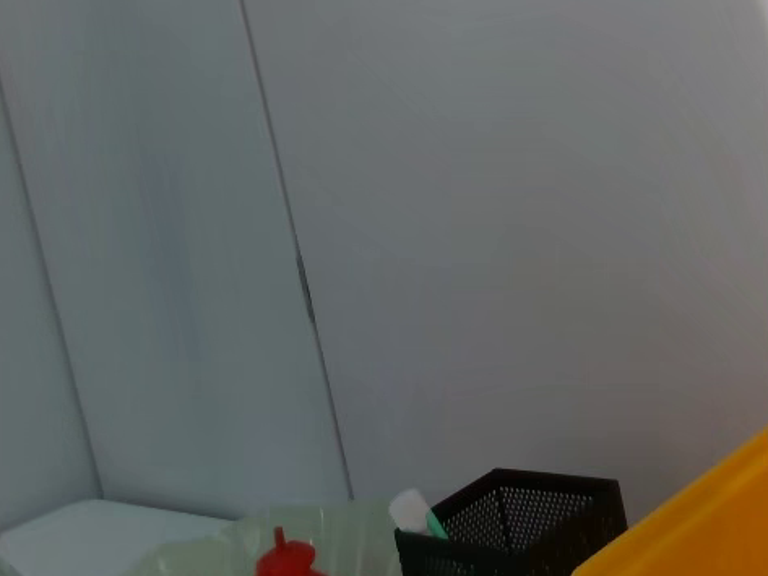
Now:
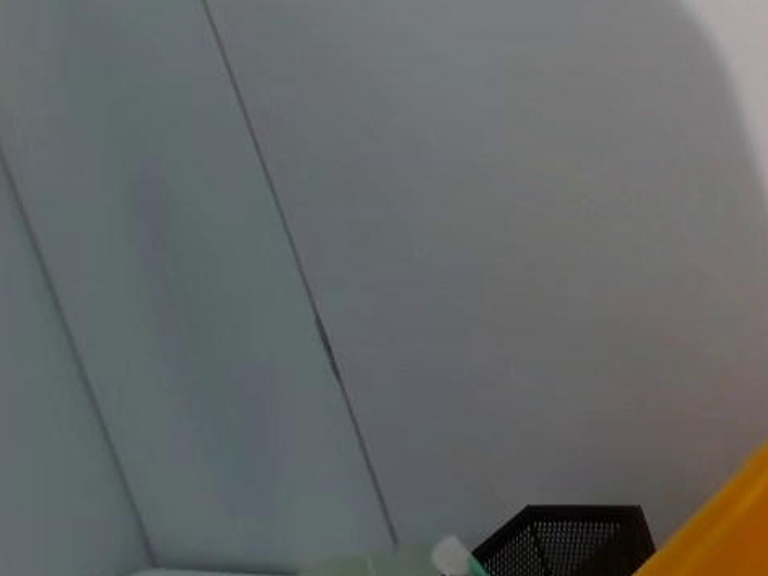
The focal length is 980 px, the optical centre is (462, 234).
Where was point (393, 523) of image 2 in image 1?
[351, 477]
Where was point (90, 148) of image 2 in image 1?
[82, 52]
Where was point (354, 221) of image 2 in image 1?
[349, 155]
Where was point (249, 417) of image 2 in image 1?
[214, 352]
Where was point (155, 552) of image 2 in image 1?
[103, 484]
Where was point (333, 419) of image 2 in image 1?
[302, 362]
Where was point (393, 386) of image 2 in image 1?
[368, 335]
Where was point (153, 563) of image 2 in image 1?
[99, 494]
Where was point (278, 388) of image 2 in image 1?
[248, 324]
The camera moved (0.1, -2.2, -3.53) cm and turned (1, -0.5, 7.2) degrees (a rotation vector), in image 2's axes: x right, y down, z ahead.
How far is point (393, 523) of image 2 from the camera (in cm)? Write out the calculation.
Same point in image 1: (351, 477)
Lens distortion: small
With the camera's turn undone = (351, 477) rotated by (-1, 0.5, -7.2) degrees = (392, 507)
Disparity in y = 507 - 523 = -16 px
Pixels from centre = 507 - 234 = 273 px
Depth = (focal length · move down - pixels from centre · move ahead) / disparity = (980 · (-2.2) - 273 · (-3.53)) / (-16) = (-2156 - (-963.69)) / (-16) = -1192.31 / (-16) = 74.5 cm
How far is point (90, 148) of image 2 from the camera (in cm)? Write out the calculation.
Same point in image 1: (82, 52)
Lens distortion: small
With the camera's turn undone = (82, 52) rotated by (-1, 0.5, -7.2) degrees = (74, 118)
Disparity in y = 118 - 148 = -30 px
Pixels from centre = 118 - 234 = -116 px
Depth = (focal length · move down - pixels from centre · move ahead) / disparity = (980 · (-2.2) - (-116) · (-3.53)) / (-30) = (-2156 - 409.48) / (-30) = -2565.48 / (-30) = 85.5 cm
